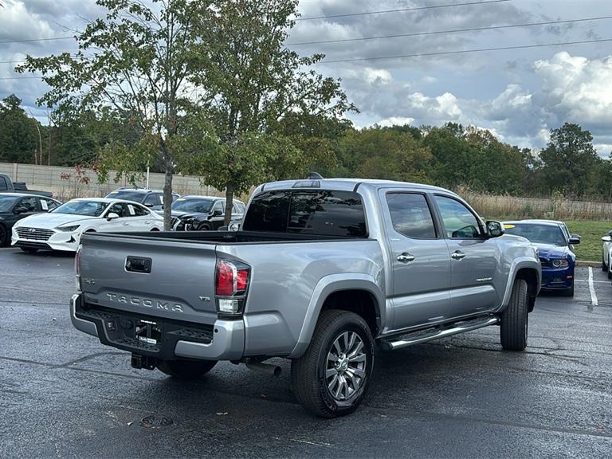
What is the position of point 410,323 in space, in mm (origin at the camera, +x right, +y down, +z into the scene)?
(957, 862, 6309)

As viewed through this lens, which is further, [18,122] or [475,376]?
[18,122]

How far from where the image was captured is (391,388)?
20.8 ft

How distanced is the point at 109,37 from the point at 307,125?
6.69m

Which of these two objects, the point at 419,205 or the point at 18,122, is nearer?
the point at 419,205

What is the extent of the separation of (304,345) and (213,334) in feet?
2.43

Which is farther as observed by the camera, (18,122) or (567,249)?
(18,122)

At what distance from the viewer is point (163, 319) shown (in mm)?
5102

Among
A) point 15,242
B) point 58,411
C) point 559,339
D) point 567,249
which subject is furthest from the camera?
point 15,242

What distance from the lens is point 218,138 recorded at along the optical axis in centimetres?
1580

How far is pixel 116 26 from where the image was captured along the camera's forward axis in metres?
15.6

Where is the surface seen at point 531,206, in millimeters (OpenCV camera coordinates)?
(11777, -1184, 35968)

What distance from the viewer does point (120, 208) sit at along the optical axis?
18588 mm

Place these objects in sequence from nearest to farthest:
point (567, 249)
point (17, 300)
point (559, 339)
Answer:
point (559, 339) → point (17, 300) → point (567, 249)

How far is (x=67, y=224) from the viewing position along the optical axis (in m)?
16.6

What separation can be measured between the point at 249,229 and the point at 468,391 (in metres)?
2.66

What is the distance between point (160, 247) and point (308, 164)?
15.5 m

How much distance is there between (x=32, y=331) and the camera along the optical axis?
26.9ft

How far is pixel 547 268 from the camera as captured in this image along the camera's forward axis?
1317cm

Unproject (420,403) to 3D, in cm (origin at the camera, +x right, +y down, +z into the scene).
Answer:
(97, 148, 586)

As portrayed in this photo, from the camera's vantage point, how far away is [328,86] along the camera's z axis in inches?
801

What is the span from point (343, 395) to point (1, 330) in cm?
476

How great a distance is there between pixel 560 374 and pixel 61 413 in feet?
15.6
